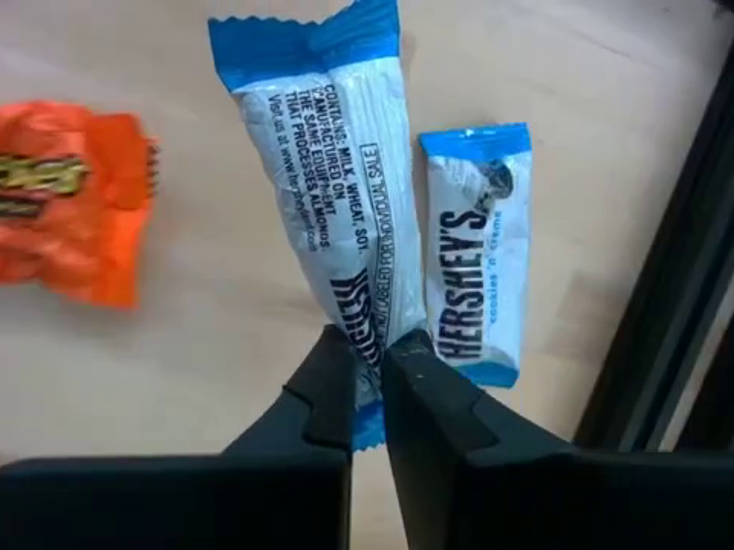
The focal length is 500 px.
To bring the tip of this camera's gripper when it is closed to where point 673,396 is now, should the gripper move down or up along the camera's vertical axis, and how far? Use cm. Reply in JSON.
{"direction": "down", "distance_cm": 2.8}

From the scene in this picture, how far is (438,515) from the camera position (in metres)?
0.066

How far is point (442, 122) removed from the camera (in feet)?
0.541

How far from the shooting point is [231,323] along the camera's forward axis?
0.160 meters

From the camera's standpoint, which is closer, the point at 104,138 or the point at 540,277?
the point at 104,138

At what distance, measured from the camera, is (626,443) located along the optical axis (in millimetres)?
196

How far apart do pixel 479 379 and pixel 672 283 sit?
0.083 meters

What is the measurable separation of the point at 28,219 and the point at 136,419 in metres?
0.072

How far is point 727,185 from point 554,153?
0.062 m

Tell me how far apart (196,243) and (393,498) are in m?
0.122

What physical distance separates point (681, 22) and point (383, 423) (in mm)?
181

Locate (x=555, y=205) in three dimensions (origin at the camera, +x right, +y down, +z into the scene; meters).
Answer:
(0.068, -0.025, 0.184)

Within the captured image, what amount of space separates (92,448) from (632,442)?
0.641ft

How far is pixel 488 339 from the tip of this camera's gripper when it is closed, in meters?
0.069

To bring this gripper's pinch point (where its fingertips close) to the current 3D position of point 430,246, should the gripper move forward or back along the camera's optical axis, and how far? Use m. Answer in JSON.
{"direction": "forward", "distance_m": 0.052}

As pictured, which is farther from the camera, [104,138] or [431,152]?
[431,152]

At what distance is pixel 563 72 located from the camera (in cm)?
17.3

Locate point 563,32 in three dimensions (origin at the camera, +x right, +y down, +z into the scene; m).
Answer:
(0.066, -0.081, 0.170)

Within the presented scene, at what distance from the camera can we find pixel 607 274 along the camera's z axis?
0.646 ft

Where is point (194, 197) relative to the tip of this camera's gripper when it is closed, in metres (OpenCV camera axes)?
(-0.055, -0.041, 0.038)

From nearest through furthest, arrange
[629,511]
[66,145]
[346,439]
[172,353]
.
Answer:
[629,511], [346,439], [66,145], [172,353]

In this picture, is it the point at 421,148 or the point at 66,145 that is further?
the point at 421,148

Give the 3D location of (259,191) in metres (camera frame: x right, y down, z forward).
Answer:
(-0.034, -0.026, 0.153)

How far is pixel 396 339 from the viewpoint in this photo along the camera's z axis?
0.101 metres

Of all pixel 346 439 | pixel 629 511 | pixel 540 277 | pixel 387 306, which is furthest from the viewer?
pixel 540 277

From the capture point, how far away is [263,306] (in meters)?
0.161

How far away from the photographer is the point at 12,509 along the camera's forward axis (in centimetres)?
3.4
